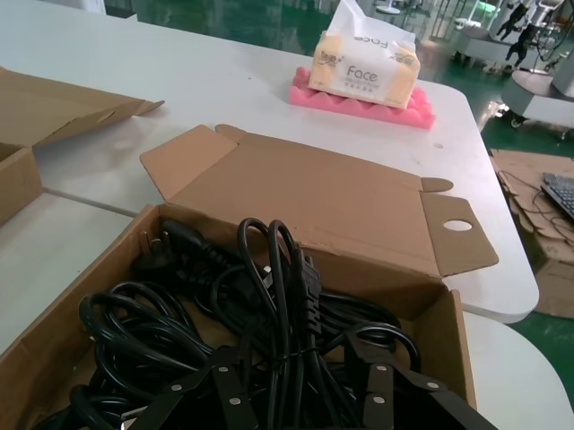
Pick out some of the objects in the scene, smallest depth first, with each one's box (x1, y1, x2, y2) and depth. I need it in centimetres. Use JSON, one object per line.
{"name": "brown cardboard box", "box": [0, 125, 498, 429], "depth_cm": 30.3}
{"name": "brown cardboard box", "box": [0, 67, 163, 226], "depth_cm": 44.5}
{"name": "tissue pack", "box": [309, 0, 420, 108], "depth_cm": 50.3}
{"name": "pink foam pad", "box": [290, 67, 436, 129], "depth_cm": 54.3}
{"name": "brown cardboard box", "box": [492, 150, 574, 317], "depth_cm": 101.4}

